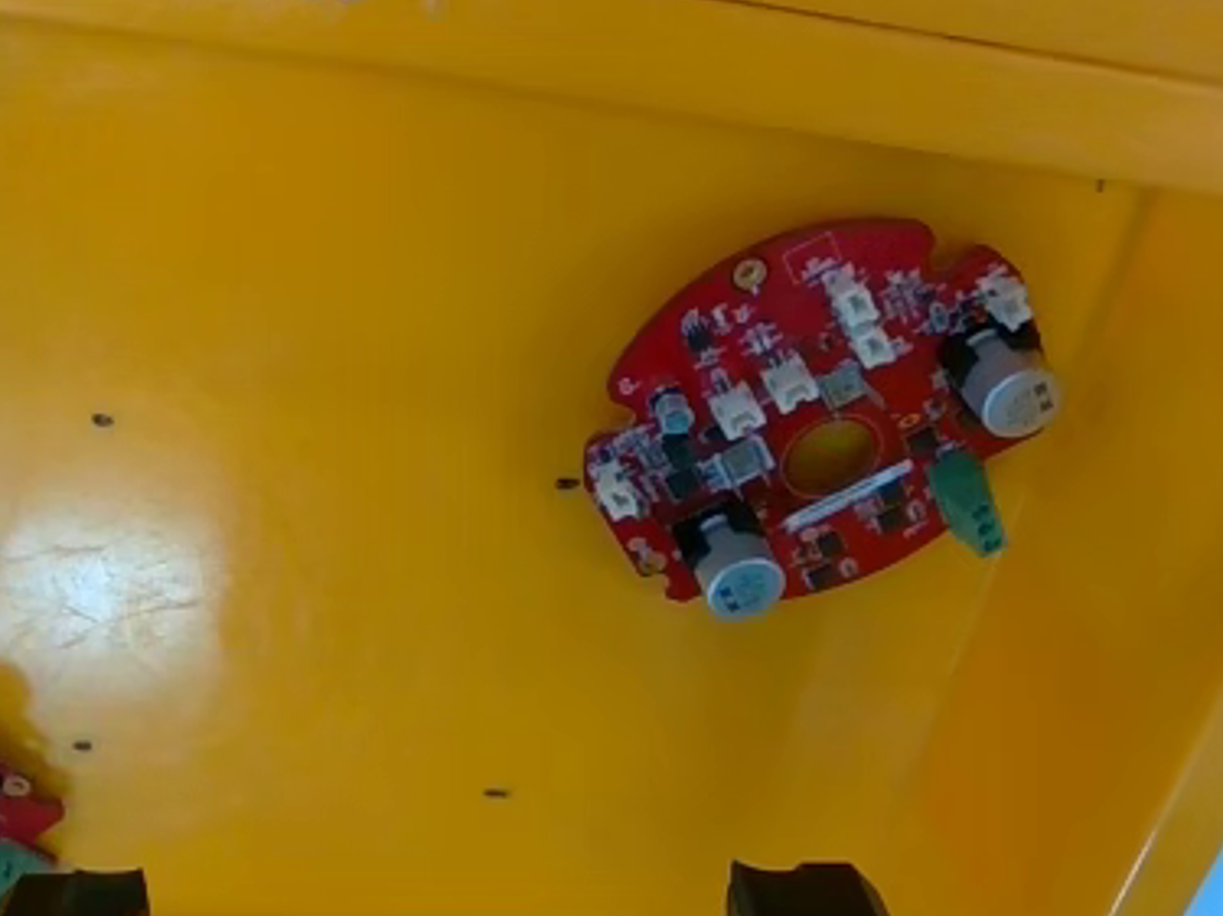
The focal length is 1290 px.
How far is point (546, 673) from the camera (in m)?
0.286
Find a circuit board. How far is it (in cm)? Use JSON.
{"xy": [836, 405], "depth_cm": 25.0}
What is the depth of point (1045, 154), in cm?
17.2
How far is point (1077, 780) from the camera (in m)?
0.247
